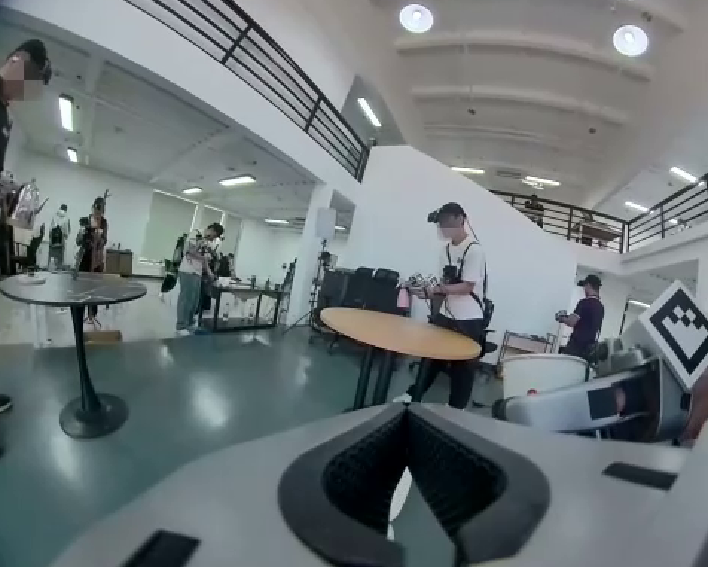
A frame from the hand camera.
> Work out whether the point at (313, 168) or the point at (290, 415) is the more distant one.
the point at (313, 168)
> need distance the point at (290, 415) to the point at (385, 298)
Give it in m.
roughly 1.83 meters
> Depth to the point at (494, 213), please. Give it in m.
roughly 2.95 meters
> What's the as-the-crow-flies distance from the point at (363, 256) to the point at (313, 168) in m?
roughly 1.65 meters
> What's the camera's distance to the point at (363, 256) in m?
roughly 3.98 meters
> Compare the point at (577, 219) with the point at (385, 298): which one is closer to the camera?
the point at (385, 298)
